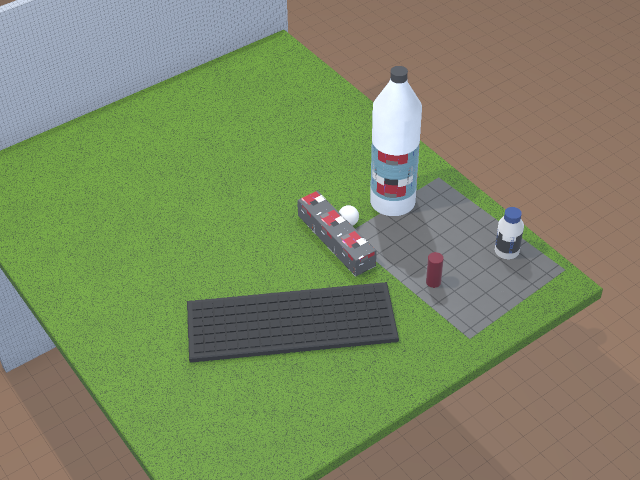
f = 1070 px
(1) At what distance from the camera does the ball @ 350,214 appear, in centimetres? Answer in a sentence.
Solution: The depth is 200 cm.
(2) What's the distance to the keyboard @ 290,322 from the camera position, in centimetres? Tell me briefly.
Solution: About 184 cm.
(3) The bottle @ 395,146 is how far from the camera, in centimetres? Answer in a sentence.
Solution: That's 192 cm.
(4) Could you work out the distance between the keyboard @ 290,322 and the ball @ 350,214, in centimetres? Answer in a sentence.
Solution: I'd say 27 cm.
